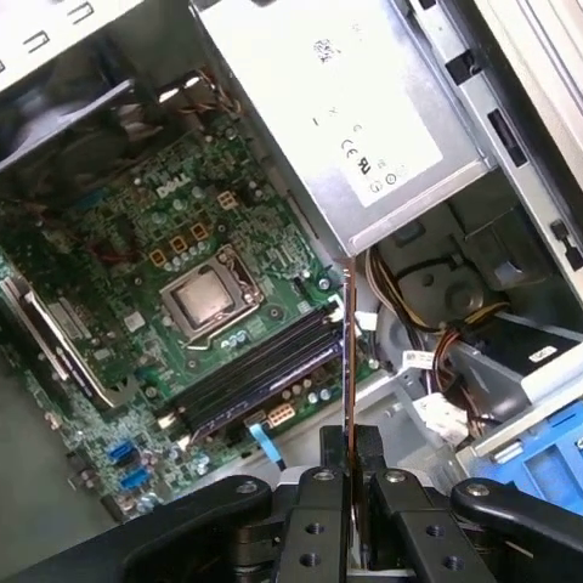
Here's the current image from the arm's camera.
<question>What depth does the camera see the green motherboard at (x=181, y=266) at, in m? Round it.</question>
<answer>Approx. 0.36 m.</answer>
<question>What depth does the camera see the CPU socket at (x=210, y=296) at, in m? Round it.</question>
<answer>Approx. 0.36 m.</answer>
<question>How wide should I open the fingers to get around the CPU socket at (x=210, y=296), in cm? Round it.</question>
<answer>Approx. 7 cm.</answer>
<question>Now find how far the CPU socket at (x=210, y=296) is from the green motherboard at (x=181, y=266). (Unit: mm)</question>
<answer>Approx. 32 mm.</answer>
